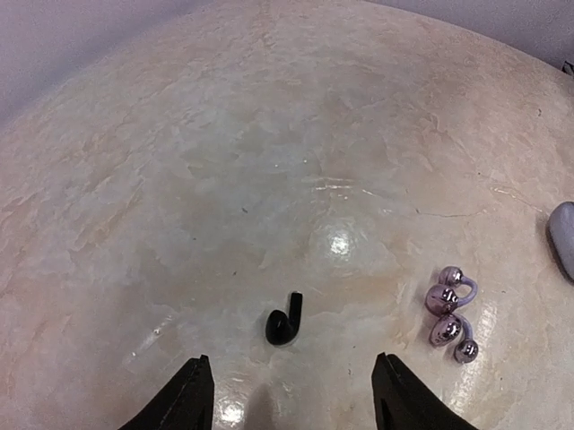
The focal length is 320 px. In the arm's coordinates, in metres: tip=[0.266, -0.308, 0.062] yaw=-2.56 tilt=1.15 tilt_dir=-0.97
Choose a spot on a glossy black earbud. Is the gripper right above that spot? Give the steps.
Glossy black earbud: pixel (282, 327)
Where the gripper would land: (296, 393)
Error right in the picture ≈ -0.007 m
Error up in the picture ≈ 0.032 m
Picture right, in the arm's axes = (cos(yaw), sin(yaw)) = (cos(-2.56), sin(-2.56)) = (-0.836, -0.549)
Picture up, in the arm's axes = (-sin(yaw), cos(yaw)) = (0.549, -0.836)
Move = error right × picture right + error up × picture up = -0.007 × (-0.836, -0.549) + 0.032 × (0.549, -0.836) = (0.023, -0.023) m
Goal = tip + move = (0.266, -0.308) + (0.023, -0.023) = (0.289, -0.331) m
Length of the move = √(0.023² + (-0.023)²) = 0.033 m
Lined up (within 0.02 m)? 0.033 ≥ 0.02, so no
